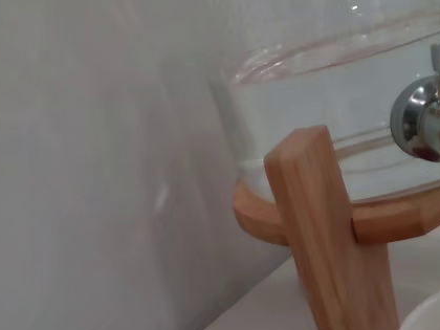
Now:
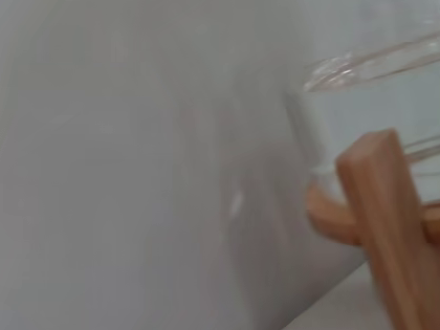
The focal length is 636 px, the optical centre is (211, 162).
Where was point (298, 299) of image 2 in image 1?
[222, 295]
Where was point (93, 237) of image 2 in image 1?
[3, 233]
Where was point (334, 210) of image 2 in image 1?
[262, 207]
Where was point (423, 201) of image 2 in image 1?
[352, 200]
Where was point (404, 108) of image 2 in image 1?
[336, 103]
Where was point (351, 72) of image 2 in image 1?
[282, 65]
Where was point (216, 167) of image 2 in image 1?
[140, 159]
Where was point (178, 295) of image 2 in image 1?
[97, 294]
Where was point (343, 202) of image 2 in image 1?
[271, 200]
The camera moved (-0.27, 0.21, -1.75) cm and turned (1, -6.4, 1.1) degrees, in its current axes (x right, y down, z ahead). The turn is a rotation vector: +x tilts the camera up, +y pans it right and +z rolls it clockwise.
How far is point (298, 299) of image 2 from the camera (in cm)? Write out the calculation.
Match in image 1: (222, 295)
Lens distortion: small
Corrected for the turn = (222, 295) rotated by (-1, 6.4, -1.1) degrees = (296, 307)
Parallax in y = 307 - 299 = 8 px, too small to triangulate
Depth by eye ≈ 44.4 cm
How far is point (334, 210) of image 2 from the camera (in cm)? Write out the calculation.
Match in image 1: (262, 207)
Lens distortion: small
Corrected for the turn = (262, 207) rotated by (-1, 6.4, -1.1) degrees = (336, 217)
Parallax in y = 217 - 210 = 7 px, too small to triangulate
Depth by eye ≈ 30.4 cm
